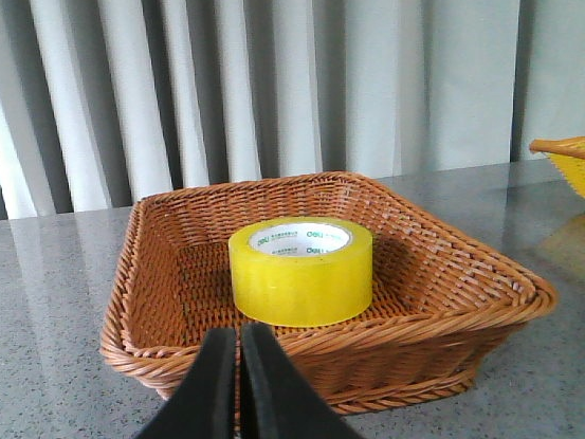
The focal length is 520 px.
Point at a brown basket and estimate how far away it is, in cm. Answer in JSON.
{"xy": [416, 349], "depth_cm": 26.0}
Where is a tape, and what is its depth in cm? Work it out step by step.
Pixel: (302, 270)
Edges: (231, 272), (372, 272)
Size in pixels = 372 − 231 = 141 px
Real size ≈ 10.5 cm
Depth = focal length × real size ÷ size in pixels = 520 × 10.5 ÷ 141 = 38.7 cm
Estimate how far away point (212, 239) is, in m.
0.554
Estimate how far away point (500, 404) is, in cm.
29.5
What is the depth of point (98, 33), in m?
0.722
